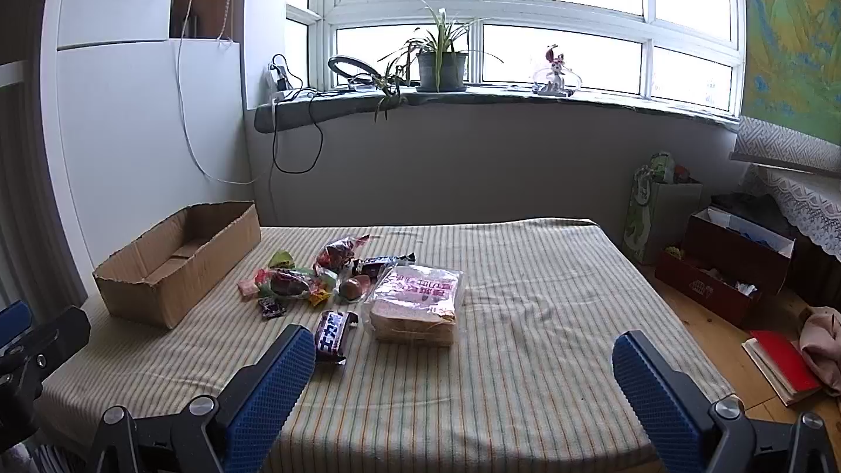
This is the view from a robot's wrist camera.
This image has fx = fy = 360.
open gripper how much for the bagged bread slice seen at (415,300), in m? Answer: 0.087 m
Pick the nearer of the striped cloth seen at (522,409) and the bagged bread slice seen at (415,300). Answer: the striped cloth
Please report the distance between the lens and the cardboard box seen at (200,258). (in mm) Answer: 358 mm
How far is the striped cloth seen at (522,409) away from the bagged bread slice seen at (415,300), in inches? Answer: 5.5 in
